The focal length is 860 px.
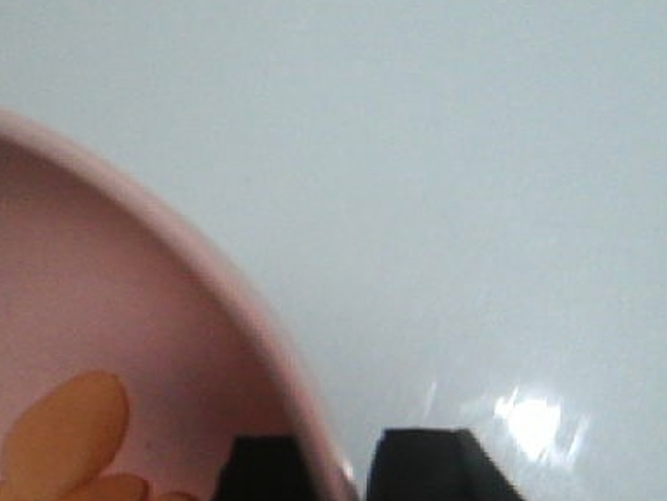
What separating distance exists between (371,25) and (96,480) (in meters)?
0.385

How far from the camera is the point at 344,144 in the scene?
43.0 centimetres

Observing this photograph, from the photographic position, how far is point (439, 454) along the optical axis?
10.4 centimetres

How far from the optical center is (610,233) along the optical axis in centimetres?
37.4

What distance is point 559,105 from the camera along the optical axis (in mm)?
427

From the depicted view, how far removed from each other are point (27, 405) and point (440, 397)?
21.3 cm

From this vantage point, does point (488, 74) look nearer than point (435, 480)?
No

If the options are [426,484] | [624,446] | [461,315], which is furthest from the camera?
[461,315]

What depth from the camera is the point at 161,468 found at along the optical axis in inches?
5.68

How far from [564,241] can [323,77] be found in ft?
0.539

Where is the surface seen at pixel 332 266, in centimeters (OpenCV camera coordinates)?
(0.0, 0.7, 38.2)

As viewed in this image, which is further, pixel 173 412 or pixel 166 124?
pixel 166 124

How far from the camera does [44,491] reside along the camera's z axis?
142 mm

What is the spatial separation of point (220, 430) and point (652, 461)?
0.710 feet

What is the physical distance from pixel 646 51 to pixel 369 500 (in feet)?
1.322

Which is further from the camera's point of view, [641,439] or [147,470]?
[641,439]

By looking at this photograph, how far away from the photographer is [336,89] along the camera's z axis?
0.456 metres

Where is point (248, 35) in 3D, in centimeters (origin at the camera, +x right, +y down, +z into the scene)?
(-4.8, -12.3, 49.4)

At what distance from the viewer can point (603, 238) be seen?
372 mm

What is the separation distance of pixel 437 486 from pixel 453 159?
1.076ft

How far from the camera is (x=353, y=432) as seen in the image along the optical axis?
329 millimetres

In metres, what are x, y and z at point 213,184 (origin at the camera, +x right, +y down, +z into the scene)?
(-0.059, -0.033, 0.425)

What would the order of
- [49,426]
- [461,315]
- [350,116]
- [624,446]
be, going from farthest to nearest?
[350,116], [461,315], [624,446], [49,426]
